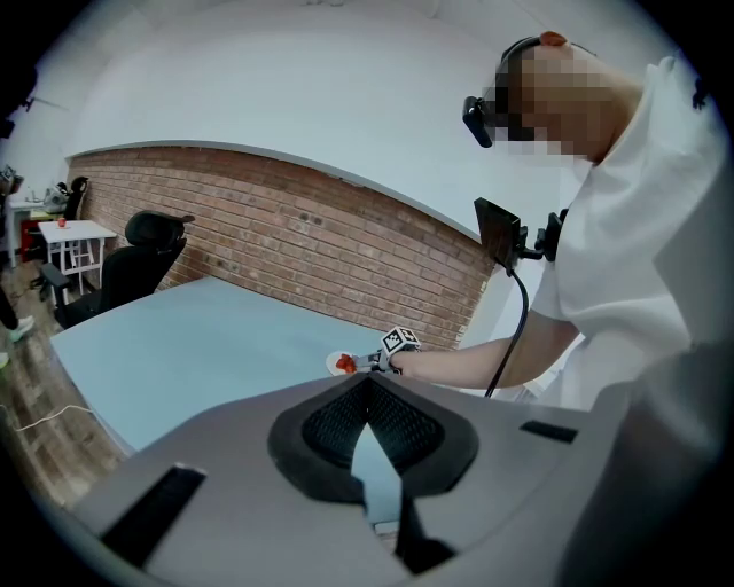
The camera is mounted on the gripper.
Question: What depth would a depth sensor at the camera report for the plate @ (x=332, y=364)? Use cm.
Answer: About 55.2cm from the camera.

Question: Assess if the spot at pixel (x=303, y=209) is at a larger distance from the camera than the spot at pixel (x=320, y=341).
Answer: yes

Question: How far is the spot at pixel (x=215, y=367) to the plate @ (x=332, y=364)? Use cm.
Answer: Around 34.9cm.

Question: Camera-to-spot at pixel (x=278, y=158) range? Use cm.
Answer: Its depth is about 62.4cm.

Question: Order the spot at pixel (x=400, y=154) and the spot at pixel (x=303, y=266) by distance to the camera: which is closest?
Answer: The spot at pixel (x=400, y=154) is the nearer one.

